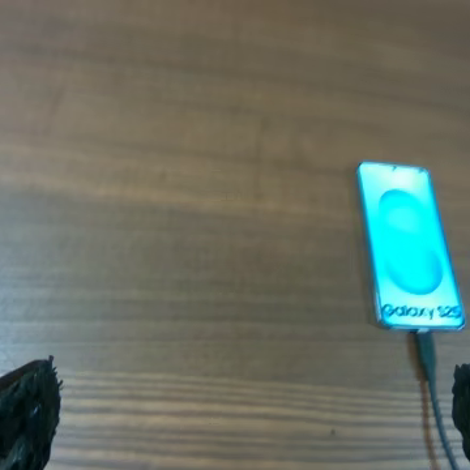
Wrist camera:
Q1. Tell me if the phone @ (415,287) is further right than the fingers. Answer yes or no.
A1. yes

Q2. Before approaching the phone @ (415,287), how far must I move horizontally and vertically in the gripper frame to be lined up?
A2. To line the gripper up with the phone @ (415,287) in its own frame, it should move 116 millimeters right and 105 millimeters down.

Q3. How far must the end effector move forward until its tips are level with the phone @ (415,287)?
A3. Projected onto the approach axis, the distance from the fingertips to the phone @ (415,287) comes to 202 millimeters.

